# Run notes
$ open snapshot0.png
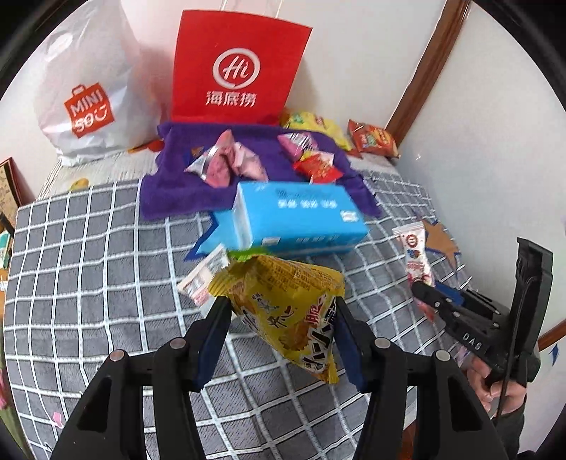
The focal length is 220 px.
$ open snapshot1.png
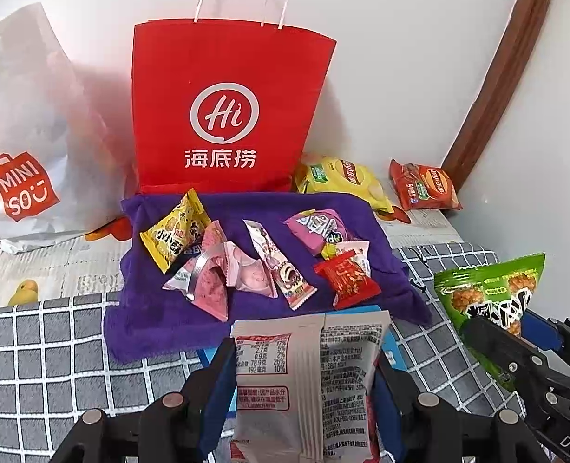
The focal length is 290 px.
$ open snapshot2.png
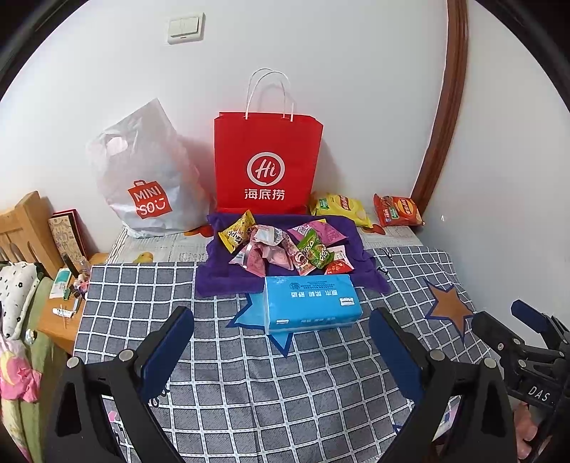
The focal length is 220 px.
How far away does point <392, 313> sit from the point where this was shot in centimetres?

39.6

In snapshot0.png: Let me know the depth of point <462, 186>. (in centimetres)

46.1

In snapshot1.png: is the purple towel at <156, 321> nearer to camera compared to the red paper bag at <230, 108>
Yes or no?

Yes.

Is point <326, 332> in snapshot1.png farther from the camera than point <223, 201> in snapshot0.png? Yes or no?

No.

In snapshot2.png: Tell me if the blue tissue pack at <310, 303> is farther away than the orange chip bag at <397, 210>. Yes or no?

No.

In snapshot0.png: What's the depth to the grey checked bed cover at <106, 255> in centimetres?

20.3

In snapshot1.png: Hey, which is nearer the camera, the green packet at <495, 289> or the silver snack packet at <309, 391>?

silver snack packet

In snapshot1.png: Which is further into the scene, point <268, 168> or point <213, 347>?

point <268, 168>

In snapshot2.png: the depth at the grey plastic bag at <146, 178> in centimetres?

37.9

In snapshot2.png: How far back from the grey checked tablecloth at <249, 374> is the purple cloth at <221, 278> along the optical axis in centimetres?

9.1

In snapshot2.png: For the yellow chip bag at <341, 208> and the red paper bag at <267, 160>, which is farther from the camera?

yellow chip bag

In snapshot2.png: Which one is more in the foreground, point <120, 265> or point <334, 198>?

point <120, 265>

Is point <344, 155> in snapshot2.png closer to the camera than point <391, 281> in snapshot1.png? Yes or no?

No.

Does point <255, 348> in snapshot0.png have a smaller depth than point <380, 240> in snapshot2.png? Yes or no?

Yes.

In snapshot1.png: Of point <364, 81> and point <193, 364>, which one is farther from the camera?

point <364, 81>

